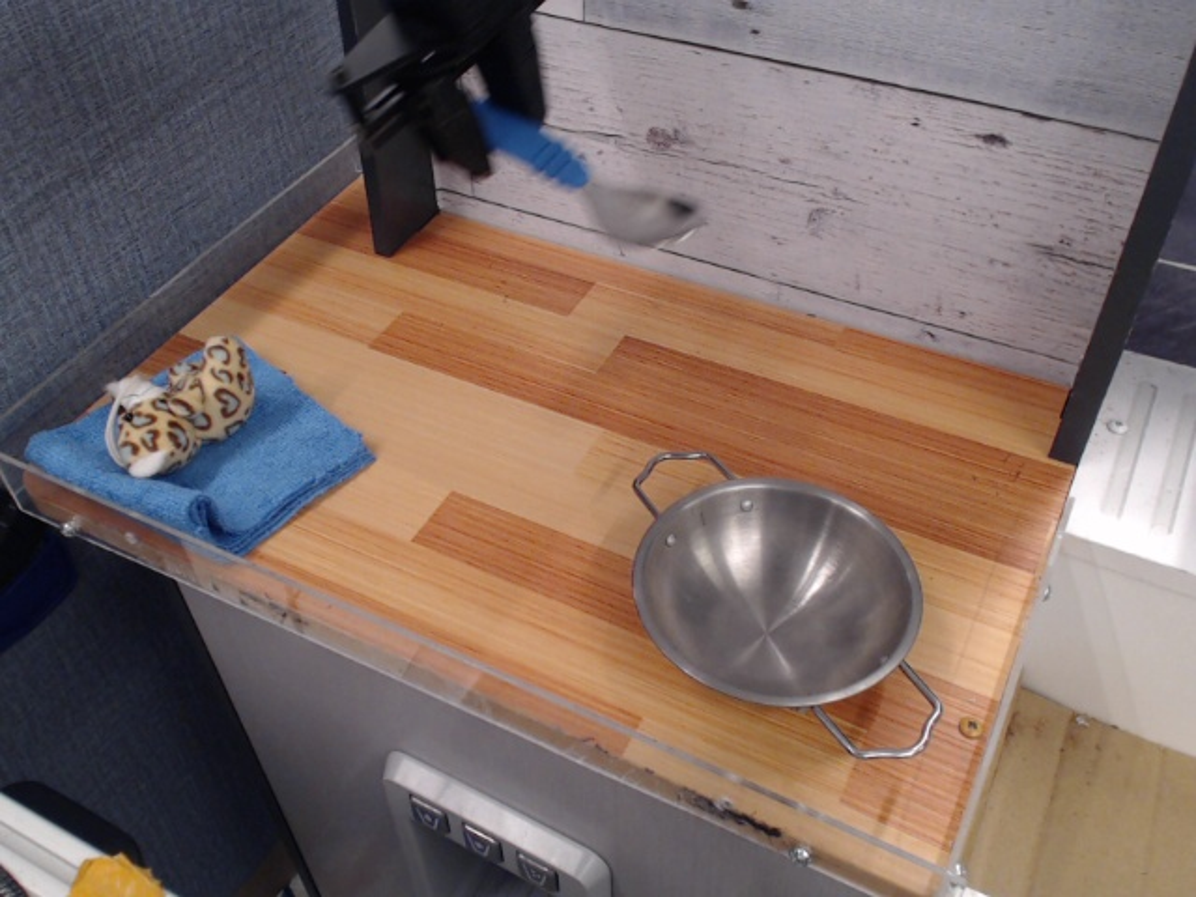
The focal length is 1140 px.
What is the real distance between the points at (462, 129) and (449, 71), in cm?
2.2
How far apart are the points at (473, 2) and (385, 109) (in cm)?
5.2
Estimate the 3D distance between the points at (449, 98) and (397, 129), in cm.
2.2
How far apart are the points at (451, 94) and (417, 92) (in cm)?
1.2
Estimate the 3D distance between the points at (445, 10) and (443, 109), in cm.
4.0
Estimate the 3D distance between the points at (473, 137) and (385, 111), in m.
0.037
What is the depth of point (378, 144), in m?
0.402
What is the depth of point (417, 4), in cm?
38.2
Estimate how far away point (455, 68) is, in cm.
41.4
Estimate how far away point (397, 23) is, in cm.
39.6
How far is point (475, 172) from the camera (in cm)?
43.3
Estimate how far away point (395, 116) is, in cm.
40.3
